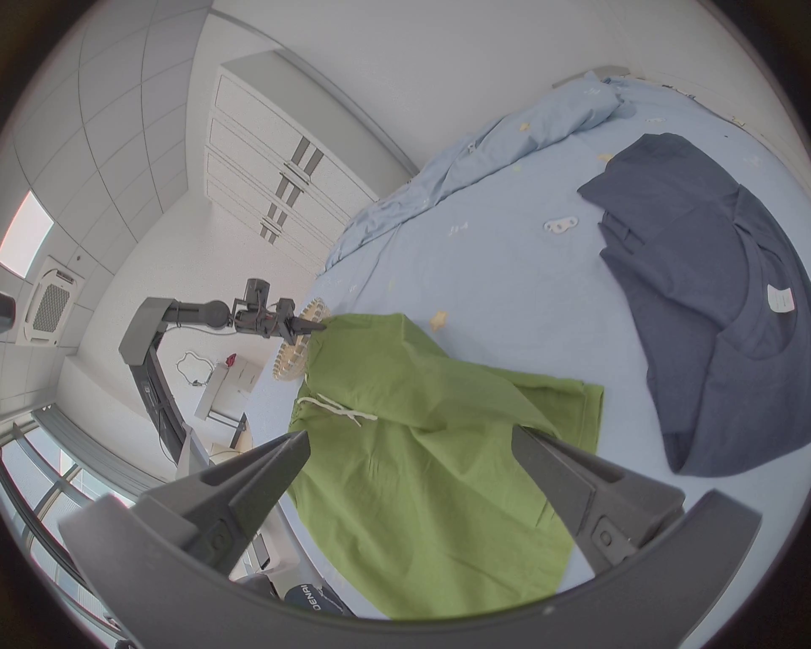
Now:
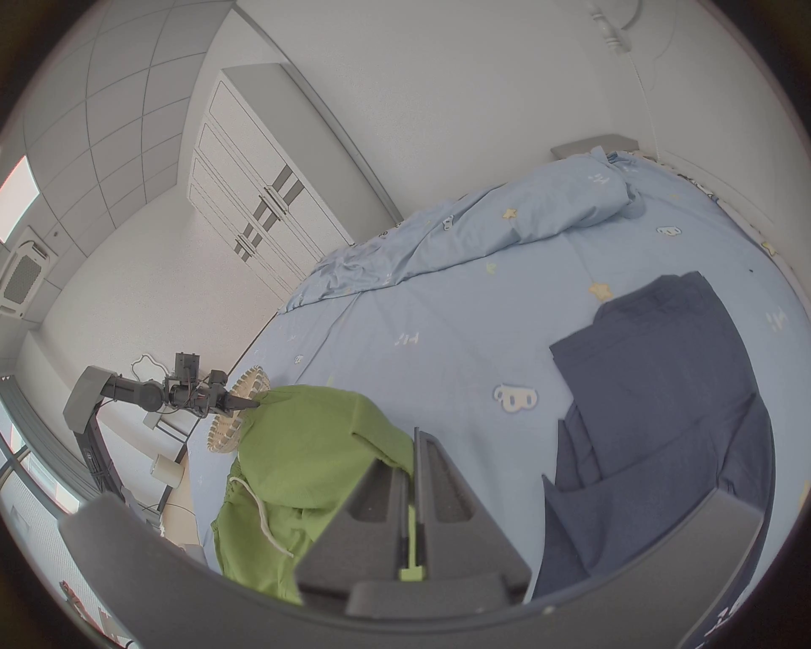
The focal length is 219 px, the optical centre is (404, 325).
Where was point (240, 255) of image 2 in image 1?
[267, 238]
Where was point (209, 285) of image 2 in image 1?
[241, 273]
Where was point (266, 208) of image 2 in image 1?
[288, 183]
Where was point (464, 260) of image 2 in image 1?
[493, 171]
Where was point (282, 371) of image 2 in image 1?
[339, 301]
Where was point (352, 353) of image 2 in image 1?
[408, 257]
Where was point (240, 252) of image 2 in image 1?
[266, 235]
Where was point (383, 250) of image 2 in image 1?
[415, 184]
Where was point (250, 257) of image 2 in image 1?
[277, 238]
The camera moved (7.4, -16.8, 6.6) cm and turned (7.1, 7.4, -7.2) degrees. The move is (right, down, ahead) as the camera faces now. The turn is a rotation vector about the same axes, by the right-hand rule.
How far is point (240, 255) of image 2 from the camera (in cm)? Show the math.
In image 1: (267, 238)
Lens distortion: too large to triangulate
Depth ≈ 191.5 cm
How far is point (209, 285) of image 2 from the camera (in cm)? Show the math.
In image 1: (241, 273)
Lens distortion: too large to triangulate
Depth ≈ 198.4 cm
